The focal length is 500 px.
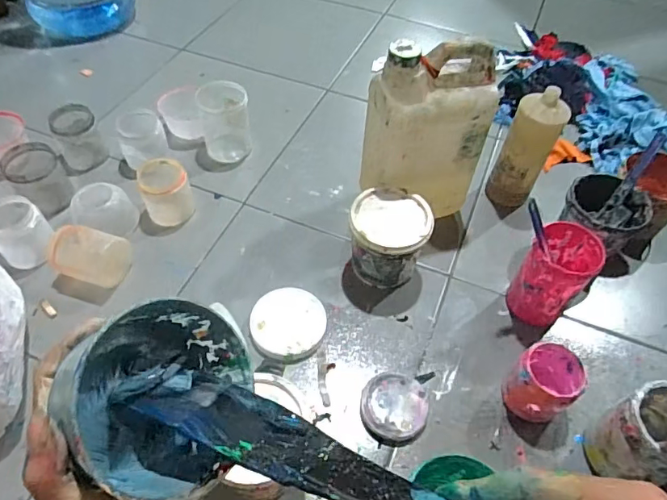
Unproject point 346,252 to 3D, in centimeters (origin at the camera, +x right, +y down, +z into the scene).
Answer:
(2.3, 0.4, 86.7)

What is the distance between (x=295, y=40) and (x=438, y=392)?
38.97 inches

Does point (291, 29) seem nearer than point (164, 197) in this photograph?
No

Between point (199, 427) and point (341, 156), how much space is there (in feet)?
2.669

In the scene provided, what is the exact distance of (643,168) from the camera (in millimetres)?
805

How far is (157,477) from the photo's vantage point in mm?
297

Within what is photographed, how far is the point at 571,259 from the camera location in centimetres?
75.9

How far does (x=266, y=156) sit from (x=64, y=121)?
38.5cm

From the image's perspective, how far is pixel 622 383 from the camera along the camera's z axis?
743mm

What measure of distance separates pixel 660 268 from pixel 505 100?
48.6 cm

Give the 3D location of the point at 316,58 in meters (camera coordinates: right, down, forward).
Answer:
(-0.044, -0.486, 1.255)

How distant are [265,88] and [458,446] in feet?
2.873

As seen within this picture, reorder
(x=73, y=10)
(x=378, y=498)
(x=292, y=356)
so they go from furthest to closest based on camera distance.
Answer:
(x=73, y=10), (x=292, y=356), (x=378, y=498)

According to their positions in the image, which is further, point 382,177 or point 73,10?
point 73,10

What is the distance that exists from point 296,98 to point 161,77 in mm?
327

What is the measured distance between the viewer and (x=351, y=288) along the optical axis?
82.8cm

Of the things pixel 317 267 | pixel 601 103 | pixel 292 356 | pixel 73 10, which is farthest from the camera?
pixel 73 10

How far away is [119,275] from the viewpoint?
2.664ft

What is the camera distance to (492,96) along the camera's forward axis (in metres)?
0.720

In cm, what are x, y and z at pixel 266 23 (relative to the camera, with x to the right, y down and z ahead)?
(-18.2, -61.8, 135.1)

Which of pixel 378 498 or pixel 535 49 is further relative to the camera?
pixel 535 49

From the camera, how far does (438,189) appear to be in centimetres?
84.3

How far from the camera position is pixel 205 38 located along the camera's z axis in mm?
1278
